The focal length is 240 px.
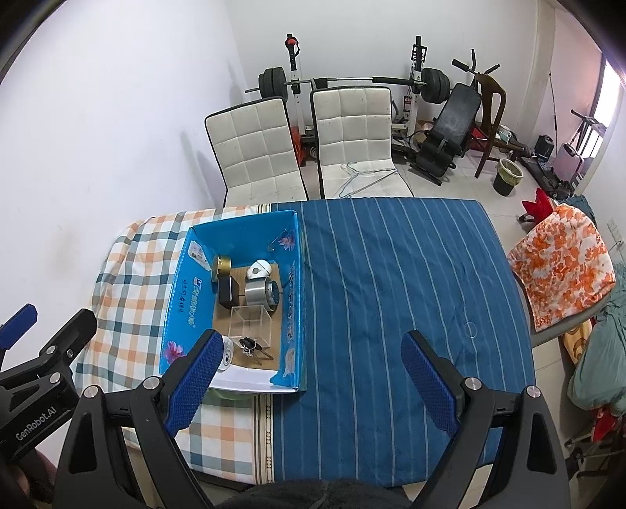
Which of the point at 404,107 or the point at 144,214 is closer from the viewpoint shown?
the point at 144,214

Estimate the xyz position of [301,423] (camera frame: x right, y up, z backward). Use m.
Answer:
(-0.016, -0.277, -0.362)

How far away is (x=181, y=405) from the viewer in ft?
0.23

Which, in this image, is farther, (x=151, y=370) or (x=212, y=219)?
(x=212, y=219)

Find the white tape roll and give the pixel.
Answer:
[226, 356]

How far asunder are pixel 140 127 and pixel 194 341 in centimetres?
82.4

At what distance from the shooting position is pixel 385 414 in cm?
35.2

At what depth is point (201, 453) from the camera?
333mm

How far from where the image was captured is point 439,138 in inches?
55.48

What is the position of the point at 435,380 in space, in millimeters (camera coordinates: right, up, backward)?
(47, -43, -75)

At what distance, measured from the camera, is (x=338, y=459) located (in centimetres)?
31.8

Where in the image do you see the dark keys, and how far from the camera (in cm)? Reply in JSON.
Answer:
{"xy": [250, 347], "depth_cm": 38.5}

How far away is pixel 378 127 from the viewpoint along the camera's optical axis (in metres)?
1.01

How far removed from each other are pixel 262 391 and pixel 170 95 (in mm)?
1211

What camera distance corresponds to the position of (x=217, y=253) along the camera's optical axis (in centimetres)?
52.1

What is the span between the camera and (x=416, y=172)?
1708 millimetres

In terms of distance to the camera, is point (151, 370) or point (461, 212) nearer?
point (151, 370)

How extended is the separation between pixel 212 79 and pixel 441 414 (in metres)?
1.75

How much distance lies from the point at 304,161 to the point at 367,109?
96.3 cm
